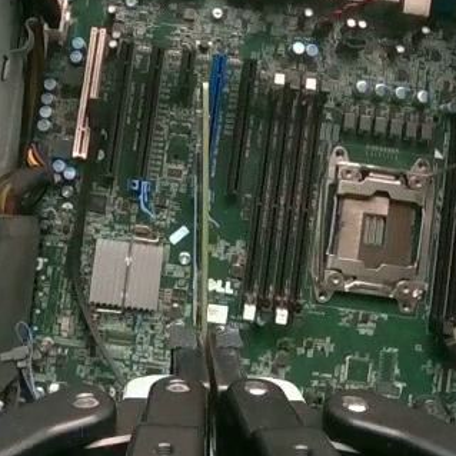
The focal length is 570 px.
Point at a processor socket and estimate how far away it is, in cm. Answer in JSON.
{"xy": [379, 206], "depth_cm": 36.8}
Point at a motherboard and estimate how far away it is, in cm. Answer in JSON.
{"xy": [278, 195], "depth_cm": 37.0}
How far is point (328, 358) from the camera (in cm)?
36.6
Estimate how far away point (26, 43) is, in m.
0.331
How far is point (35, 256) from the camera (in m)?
0.343
